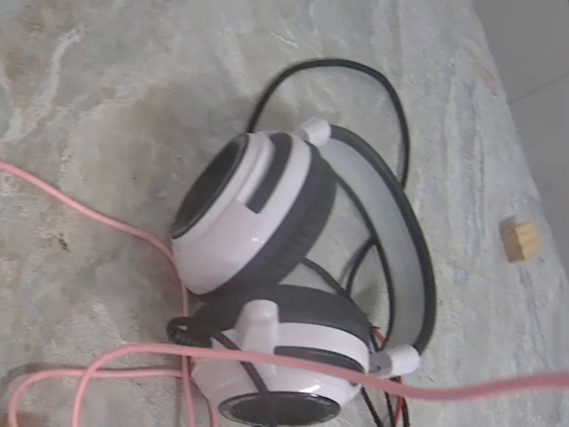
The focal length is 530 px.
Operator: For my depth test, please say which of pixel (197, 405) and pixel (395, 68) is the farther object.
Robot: pixel (395, 68)
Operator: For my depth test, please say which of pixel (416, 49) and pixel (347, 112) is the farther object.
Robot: pixel (416, 49)
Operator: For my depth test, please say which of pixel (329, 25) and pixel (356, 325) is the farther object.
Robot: pixel (329, 25)
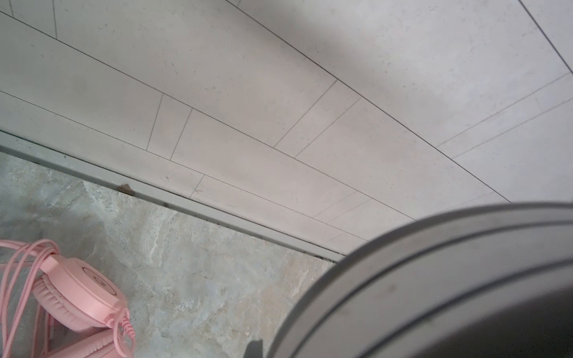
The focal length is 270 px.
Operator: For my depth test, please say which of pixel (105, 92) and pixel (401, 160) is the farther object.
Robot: pixel (401, 160)
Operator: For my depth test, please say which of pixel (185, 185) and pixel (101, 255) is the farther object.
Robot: pixel (185, 185)
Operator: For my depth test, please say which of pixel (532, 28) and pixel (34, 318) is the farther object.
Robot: pixel (34, 318)
